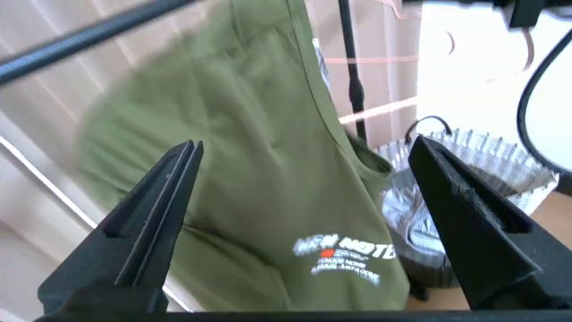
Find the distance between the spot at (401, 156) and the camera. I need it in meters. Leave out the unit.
0.966
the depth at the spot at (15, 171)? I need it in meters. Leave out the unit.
0.508
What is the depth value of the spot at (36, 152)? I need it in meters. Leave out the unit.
0.520
